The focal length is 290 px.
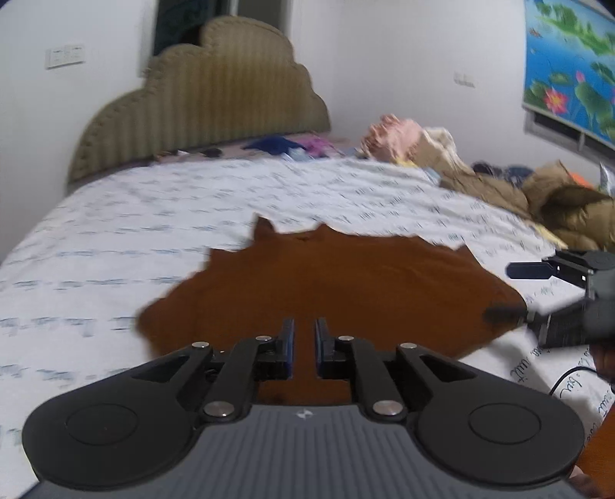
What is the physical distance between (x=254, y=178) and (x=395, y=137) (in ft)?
2.638

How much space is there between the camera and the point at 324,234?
1.444 feet

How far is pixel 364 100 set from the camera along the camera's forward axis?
217.1cm

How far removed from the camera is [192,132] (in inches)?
49.20

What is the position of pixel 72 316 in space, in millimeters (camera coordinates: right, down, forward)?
(-242, 65, 222)

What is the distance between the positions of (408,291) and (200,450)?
322 millimetres

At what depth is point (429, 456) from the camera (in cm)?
4.2

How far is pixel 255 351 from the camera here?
0.089 meters

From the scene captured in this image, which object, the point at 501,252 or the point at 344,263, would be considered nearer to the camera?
the point at 344,263

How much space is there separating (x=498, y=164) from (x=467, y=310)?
7.053 feet

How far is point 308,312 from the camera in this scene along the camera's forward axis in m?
0.283

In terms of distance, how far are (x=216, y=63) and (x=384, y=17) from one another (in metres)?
1.635

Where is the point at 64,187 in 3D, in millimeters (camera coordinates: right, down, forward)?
(-945, -265, 820)

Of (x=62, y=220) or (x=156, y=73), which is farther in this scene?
(x=156, y=73)

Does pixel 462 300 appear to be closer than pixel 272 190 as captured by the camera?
Yes

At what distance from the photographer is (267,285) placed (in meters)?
0.318

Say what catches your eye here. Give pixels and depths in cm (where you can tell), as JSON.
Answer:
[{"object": "padded olive headboard", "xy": [204, 115], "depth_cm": 127.2}, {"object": "cable", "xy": [565, 374]}, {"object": "brown shirt", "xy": [334, 284], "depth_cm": 32.6}, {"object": "tan jacket", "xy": [500, 188], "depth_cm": 67.7}, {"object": "white printed bedsheet", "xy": [162, 230], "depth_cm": 40.8}]

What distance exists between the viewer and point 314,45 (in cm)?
182.4
